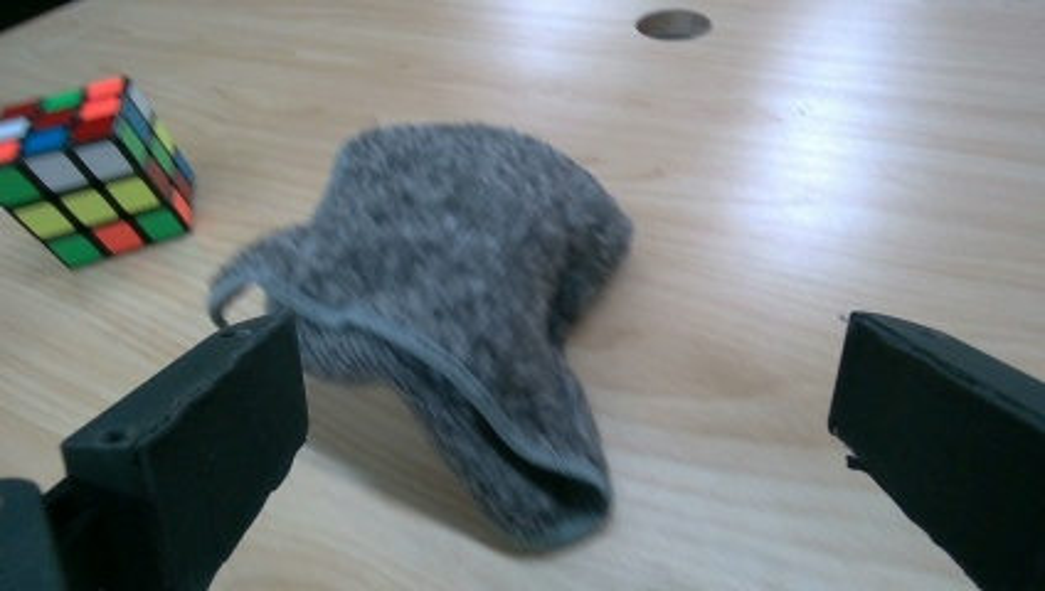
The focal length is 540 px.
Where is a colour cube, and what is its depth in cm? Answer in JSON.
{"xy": [97, 171], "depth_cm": 22.5}
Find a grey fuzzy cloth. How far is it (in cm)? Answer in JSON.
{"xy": [420, 318], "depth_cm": 14.6}
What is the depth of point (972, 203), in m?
0.223
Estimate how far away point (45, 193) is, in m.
0.223
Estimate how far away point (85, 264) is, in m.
0.252
